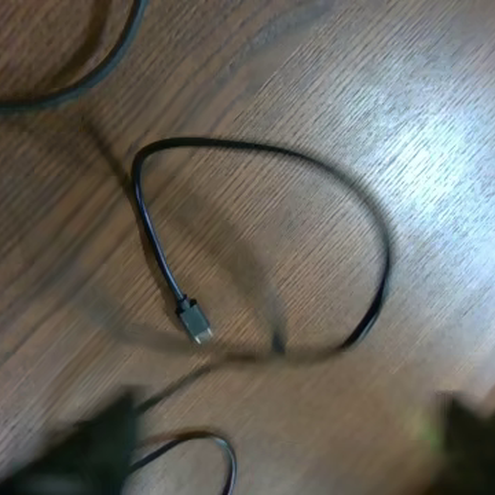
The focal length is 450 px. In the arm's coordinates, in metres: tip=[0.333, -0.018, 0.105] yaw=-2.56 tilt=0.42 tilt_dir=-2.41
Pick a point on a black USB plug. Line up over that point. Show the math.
Black USB plug: pixel (195, 323)
Where the gripper would land: (187, 239)
Error right in the picture ≈ 0.000 m
Error up in the picture ≈ -0.040 m
Picture right, in the arm's axes = (cos(yaw), sin(yaw)) = (cos(-2.56), sin(-2.56)) = (-0.836, -0.549)
Picture up, in the arm's axes = (-sin(yaw), cos(yaw)) = (0.549, -0.836)
Move = error right × picture right + error up × picture up = 0.000 × (-0.836, -0.549) + (-0.040) × (0.549, -0.836) = (-0.022, 0.033) m
Goal = tip + move = (0.333, -0.018) + (-0.022, 0.033) = (0.311, 0.015) m
Distance to move = √((-0.022)² + 0.033²) = 0.040 m
Lined up already (within 0.02 m)? 0.040 ≥ 0.02, so no
